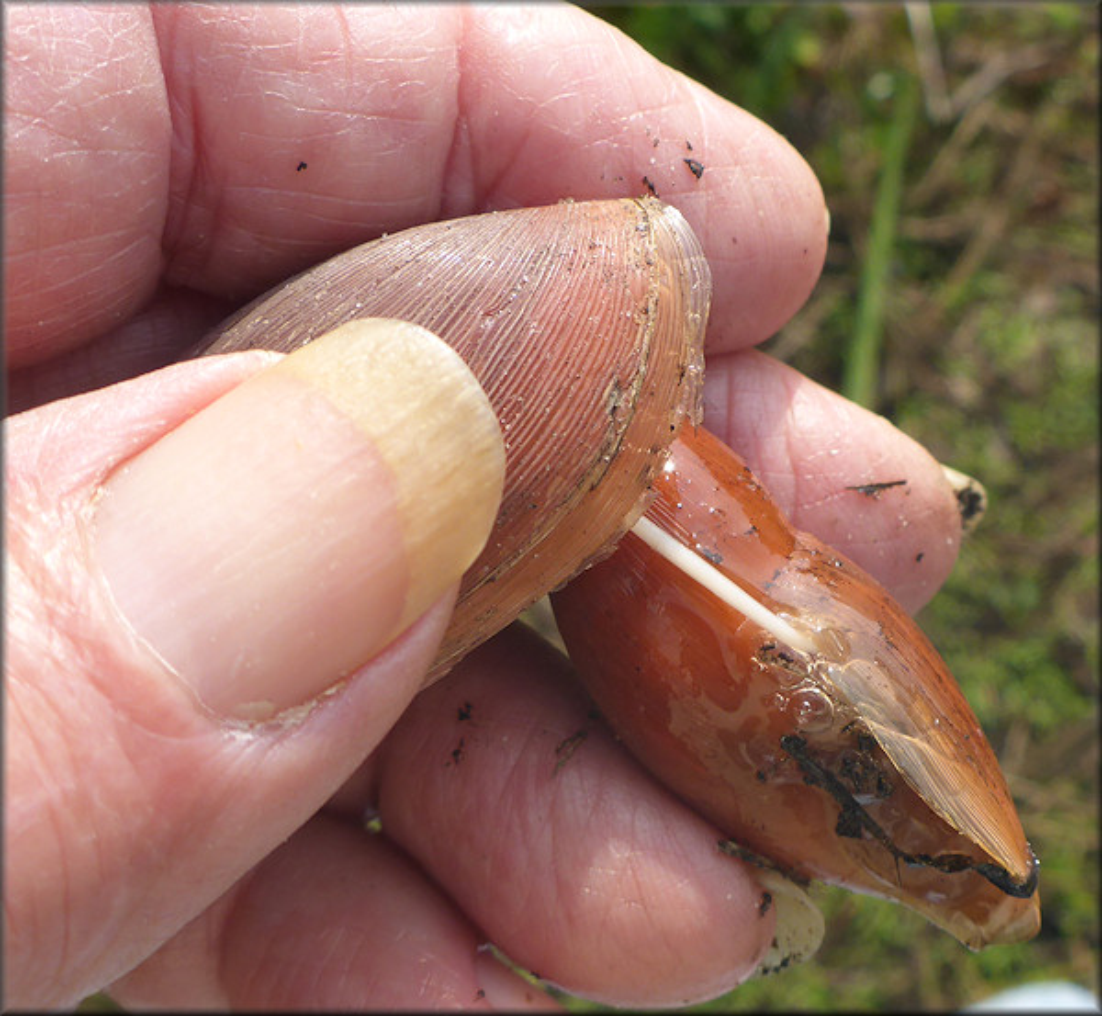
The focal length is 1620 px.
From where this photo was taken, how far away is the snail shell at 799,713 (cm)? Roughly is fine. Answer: ~8 cm.
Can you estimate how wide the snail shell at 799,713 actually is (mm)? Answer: ~15 mm.
